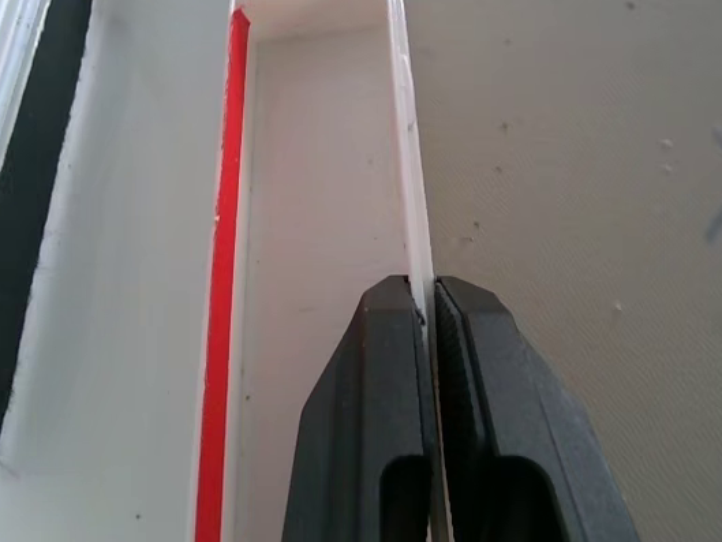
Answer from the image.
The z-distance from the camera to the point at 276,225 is twelve centimetres.
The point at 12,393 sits twelve centimetres from the camera.
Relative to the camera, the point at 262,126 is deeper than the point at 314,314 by two centimetres.
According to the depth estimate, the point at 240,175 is thirteen centimetres from the camera.
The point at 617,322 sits ten centimetres from the camera.
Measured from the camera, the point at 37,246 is thirteen centimetres away.
